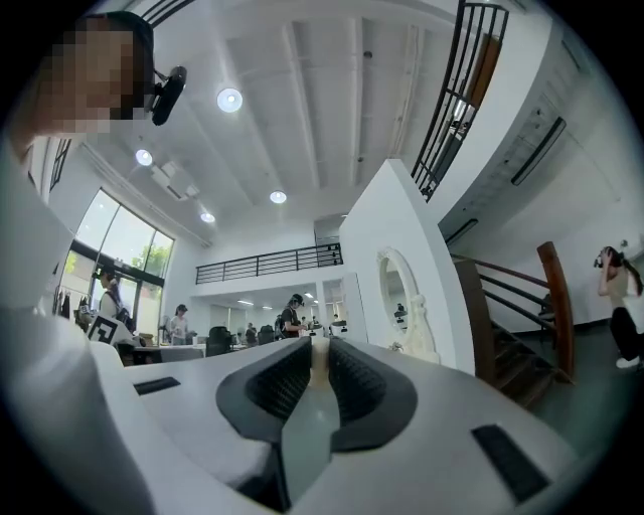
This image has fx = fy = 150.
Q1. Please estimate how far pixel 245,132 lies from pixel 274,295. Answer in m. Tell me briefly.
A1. roughly 5.61 m

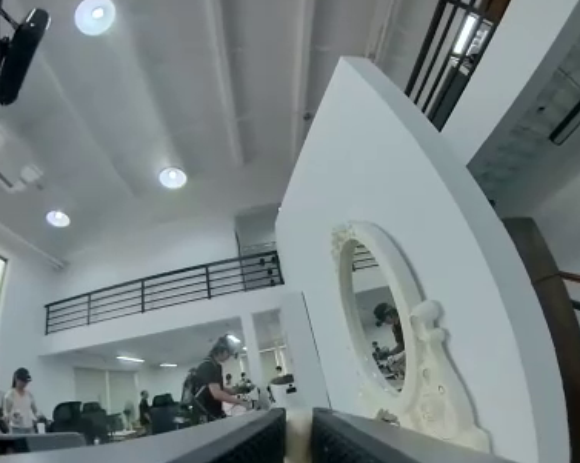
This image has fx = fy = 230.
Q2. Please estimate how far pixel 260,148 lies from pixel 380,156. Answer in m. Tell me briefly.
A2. roughly 5.72 m

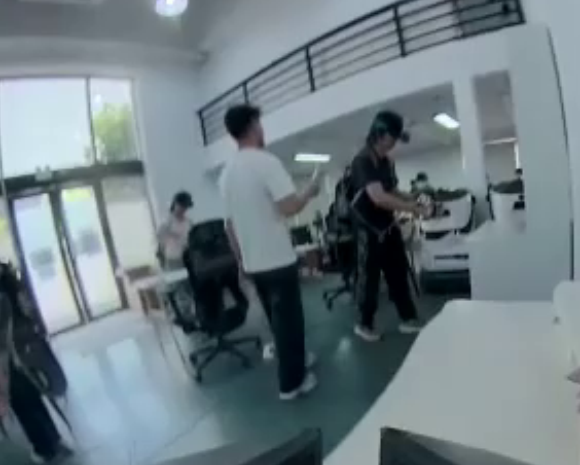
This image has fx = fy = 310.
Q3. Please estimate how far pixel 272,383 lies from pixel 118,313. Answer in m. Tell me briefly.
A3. roughly 4.06 m

